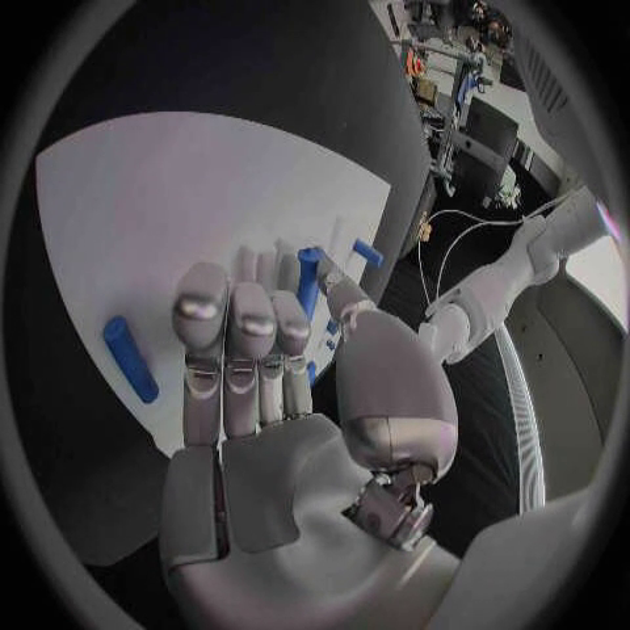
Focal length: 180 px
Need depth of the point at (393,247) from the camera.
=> 485 millimeters
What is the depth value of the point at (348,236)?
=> 223 millimeters
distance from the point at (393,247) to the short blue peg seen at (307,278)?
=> 448 millimeters
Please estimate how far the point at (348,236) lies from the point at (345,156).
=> 89 millimeters
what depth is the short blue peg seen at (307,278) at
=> 143 millimeters
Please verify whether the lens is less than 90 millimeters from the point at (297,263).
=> No
